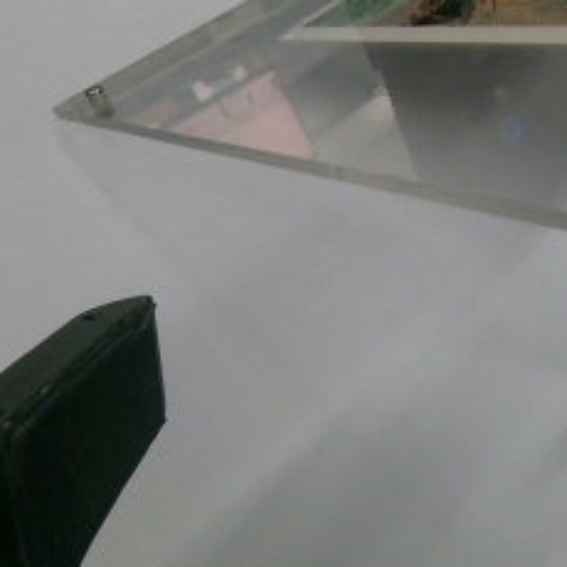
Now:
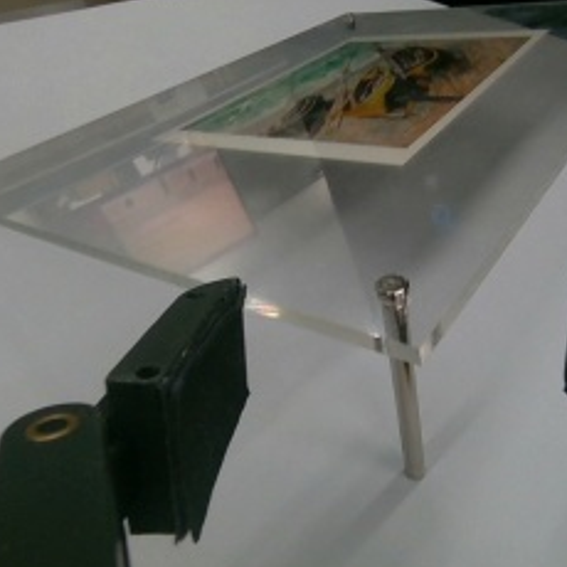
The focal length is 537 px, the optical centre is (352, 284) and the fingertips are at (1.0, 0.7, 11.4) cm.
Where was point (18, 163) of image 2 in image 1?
[138, 70]
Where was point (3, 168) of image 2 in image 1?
[124, 77]
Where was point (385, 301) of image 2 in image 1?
out of view
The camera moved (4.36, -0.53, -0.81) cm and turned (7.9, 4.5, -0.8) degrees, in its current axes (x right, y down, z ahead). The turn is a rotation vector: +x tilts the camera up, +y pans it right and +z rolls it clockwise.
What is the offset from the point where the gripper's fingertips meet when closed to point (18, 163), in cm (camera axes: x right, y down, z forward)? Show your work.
In image 1: (138, 70)
Lens distortion: small
With the camera's turn undone = (138, 70) rotated by (-7.9, -4.5, 0.8) degrees = (101, 143)
Disparity in x = 101 - 18 = 83 px
Pixels from centre = 101 - 352 = -251 px
Depth = (focal length * move right - pixels from centre * move ahead) / disparity = (537 * 4.36 - (-251) * (-0.81)) / 83 = (2341.32 - 203.31) / 83 = 2138.01 / 83 = 25.8 cm
Right of the camera ~ -16.2 cm
Down from the camera ~ -5.8 cm
From the fingertips = (right, down, depth) - fingertips = (-16.2, -5.8, 25.8) - (1.0, 0.7, 11.4) = (-17.2, -6.5, 14.4) cm
Between the fingers? no
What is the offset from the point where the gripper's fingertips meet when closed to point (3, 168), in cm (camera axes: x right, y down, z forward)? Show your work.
In image 1: (124, 77)
Lens distortion: small
With the camera's turn undone = (124, 77) rotated by (-7.9, -4.5, 0.8) degrees = (86, 149)
Disparity in x = 86 - 3 = 83 px
Pixels from centre = 86 - 352 = -266 px
Depth = (focal length * move right - pixels from centre * move ahead) / disparity = (537 * 4.36 - (-266) * (-0.81)) / 83 = (2341.32 - 215.46) / 83 = 2125.86 / 83 = 25.6 cm
Right of the camera ~ -16.9 cm
Down from the camera ~ -5.5 cm
From the fingertips = (right, down, depth) - fingertips = (-16.9, -5.5, 25.6) - (1.0, 0.7, 11.4) = (-17.9, -6.2, 14.2) cm
Between the fingers? no
